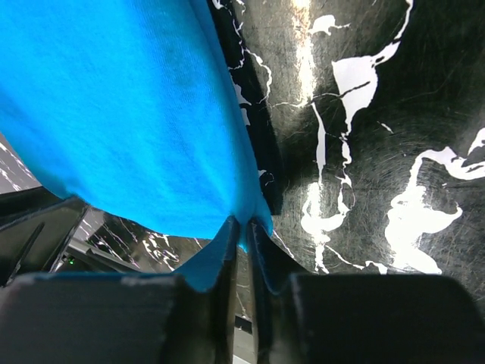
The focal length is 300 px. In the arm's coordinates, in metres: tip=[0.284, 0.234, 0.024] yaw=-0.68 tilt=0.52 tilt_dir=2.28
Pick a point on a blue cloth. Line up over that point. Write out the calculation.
Blue cloth: at (120, 113)
Where the gripper would land: (242, 223)
Gap right in the picture ≈ -0.057 m
Gap up in the picture ≈ 0.050 m
Picture right, in the arm's axes = (cos(yaw), sin(yaw)) = (cos(-0.68), sin(-0.68)) = (0.778, -0.629)
Picture up, in the arm's axes = (-sin(yaw), cos(yaw)) = (0.629, 0.778)
Move = gap right · picture right + gap up · picture up = -0.057 · (0.778, -0.629) + 0.050 · (0.629, 0.778) = (-0.013, 0.075) m
Goal = tip + move = (0.284, 0.234) + (-0.013, 0.075) = (0.271, 0.309) m
Length of the move = √((-0.013)² + 0.075²) = 0.076 m
Lined up to begin with (within 0.02 m)? 0.076 ≥ 0.02, so no
